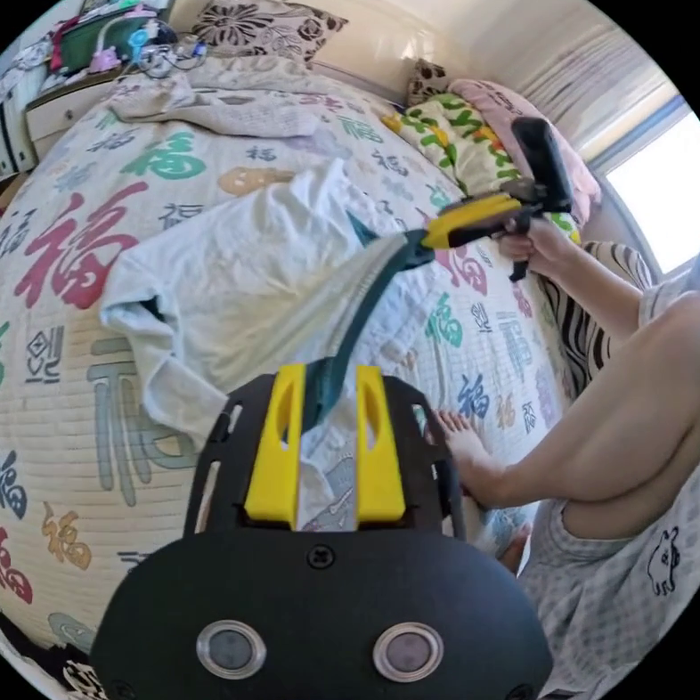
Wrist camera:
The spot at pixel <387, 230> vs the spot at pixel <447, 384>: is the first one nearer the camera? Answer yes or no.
No.
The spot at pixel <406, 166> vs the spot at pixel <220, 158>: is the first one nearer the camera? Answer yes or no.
No.
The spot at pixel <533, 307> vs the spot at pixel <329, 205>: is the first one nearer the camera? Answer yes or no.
No.
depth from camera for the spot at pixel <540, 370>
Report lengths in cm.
52.1 centimeters.
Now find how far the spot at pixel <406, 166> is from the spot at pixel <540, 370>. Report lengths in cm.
62.9 centimeters.
